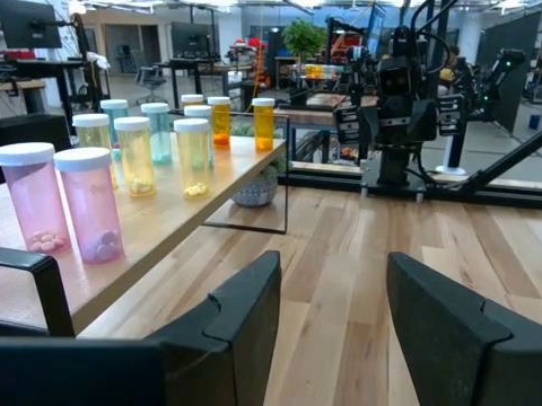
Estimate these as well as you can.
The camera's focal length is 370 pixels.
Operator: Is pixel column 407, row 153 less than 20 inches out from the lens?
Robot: Nope.
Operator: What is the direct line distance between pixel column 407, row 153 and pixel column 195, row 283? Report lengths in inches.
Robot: 18 inches.
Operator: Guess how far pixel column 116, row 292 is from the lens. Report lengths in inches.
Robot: 8 inches.
